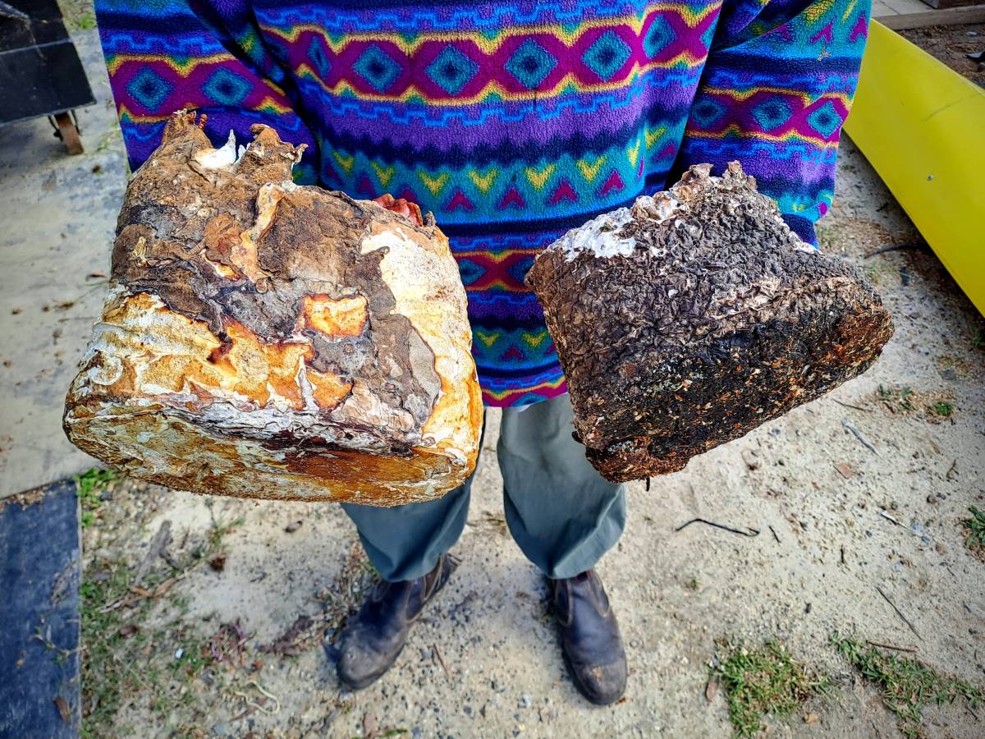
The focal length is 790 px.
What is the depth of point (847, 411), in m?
1.581
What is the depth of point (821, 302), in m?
0.688
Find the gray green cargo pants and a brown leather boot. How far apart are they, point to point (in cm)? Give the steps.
Gray green cargo pants: pixel (531, 503), depth ~ 114.6 cm
Brown leather boot: pixel (385, 625), depth ~ 122.3 cm
Gap in the image plane ~ 29.9 cm
Depth gap = 122.3 - 114.6 = 7.7 cm
Distance = sqrt(gap in the image plane**2 + depth gap**2) = sqrt(29.9**2 + 7.7**2) = 30.9 cm
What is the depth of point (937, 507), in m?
1.410
